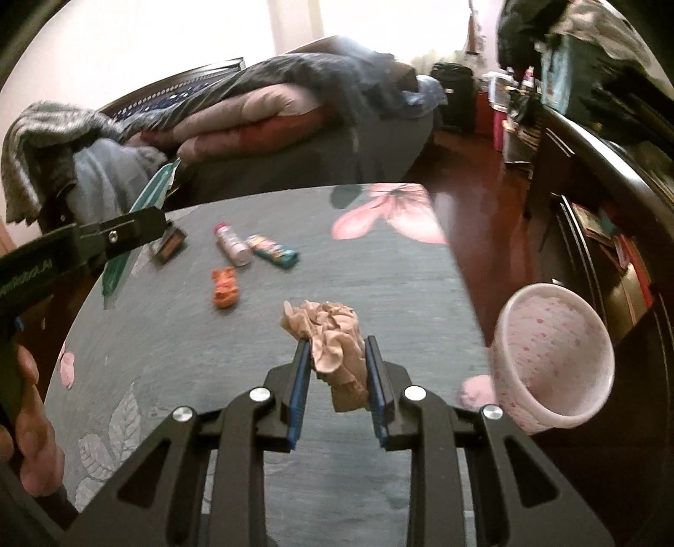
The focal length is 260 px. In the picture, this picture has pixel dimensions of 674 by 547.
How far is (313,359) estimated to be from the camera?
0.322 feet

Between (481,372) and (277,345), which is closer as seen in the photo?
(481,372)

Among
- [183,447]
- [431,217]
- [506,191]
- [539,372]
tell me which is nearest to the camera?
[183,447]

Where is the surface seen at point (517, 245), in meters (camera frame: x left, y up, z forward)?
(-0.848, 0.158, 1.014)

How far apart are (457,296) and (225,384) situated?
0.220 m

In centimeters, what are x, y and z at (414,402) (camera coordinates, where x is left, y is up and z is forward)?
(-2.3, -3.7, 6.9)

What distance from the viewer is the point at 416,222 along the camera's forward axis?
1.007 feet

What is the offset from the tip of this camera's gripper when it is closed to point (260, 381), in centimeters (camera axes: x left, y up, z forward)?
(6.4, -4.6, 6.0)

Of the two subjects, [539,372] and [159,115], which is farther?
[159,115]

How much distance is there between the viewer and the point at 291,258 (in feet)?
0.895

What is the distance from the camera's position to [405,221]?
311mm

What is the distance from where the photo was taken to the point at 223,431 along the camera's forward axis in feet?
0.183

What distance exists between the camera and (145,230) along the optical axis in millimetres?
102

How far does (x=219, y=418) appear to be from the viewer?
0.066 metres

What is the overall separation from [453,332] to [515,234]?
47.49 inches

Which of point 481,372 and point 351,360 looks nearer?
point 351,360

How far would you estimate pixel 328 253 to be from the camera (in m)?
0.285

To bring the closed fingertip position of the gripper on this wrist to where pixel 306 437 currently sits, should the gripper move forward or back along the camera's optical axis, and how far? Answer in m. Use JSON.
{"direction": "forward", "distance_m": 0.027}

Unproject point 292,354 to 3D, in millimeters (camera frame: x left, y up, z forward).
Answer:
(37, -62, 204)

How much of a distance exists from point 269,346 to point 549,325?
45.3 cm

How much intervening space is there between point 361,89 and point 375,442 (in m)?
0.694

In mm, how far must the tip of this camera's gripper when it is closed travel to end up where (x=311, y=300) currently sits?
116

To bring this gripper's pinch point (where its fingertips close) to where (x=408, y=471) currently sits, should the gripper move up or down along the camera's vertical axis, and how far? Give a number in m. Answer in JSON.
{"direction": "down", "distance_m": 0.090}

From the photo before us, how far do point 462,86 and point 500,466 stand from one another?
2.821m

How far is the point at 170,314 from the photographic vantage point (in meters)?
0.248

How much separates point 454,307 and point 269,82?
0.601 m

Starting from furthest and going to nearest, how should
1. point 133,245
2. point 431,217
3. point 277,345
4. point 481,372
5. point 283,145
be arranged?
point 283,145 > point 431,217 > point 277,345 > point 481,372 > point 133,245
